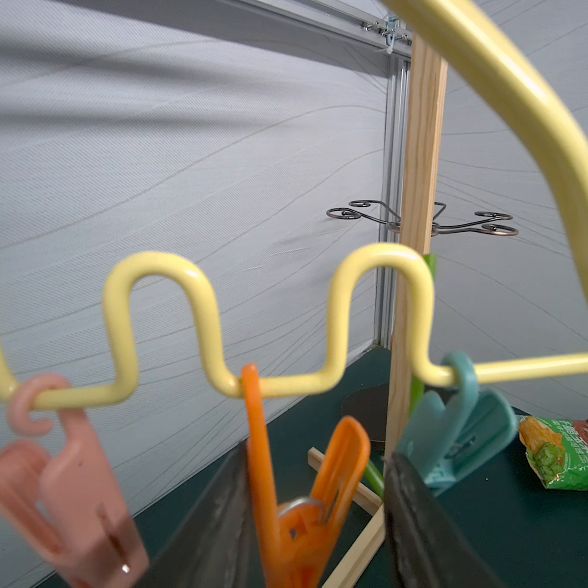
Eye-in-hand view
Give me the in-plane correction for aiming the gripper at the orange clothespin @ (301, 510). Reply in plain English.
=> Aligning the claw with the orange clothespin @ (301, 510) in the gripper's frame takes 0.6 centimeters to the left and 1.3 centimeters down.
